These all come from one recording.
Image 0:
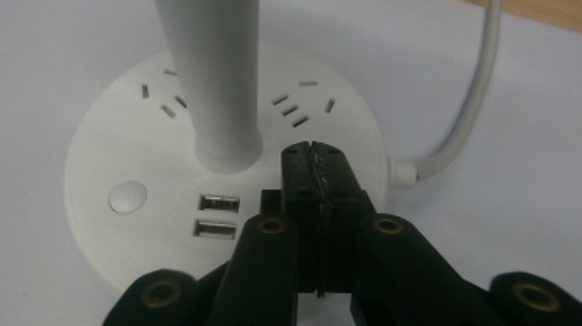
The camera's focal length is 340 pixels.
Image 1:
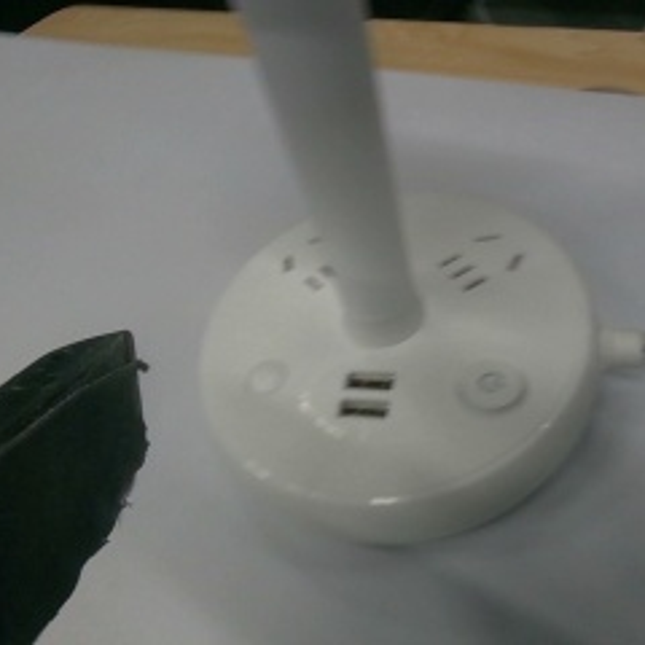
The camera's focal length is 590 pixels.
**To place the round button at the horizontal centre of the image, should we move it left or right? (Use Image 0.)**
right

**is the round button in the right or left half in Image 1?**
right

